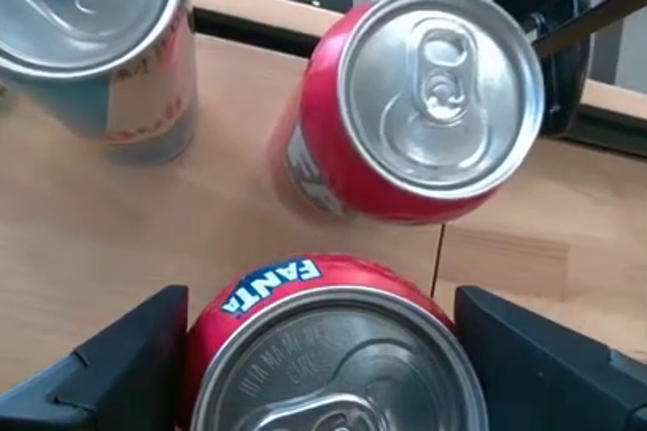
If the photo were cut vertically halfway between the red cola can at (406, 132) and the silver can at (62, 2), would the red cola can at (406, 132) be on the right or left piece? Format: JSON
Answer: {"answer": "right"}
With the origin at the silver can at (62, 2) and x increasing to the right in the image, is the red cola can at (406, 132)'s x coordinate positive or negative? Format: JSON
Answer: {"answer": "positive"}
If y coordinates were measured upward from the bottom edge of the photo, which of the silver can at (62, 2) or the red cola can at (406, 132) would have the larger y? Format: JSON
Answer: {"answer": "the silver can"}
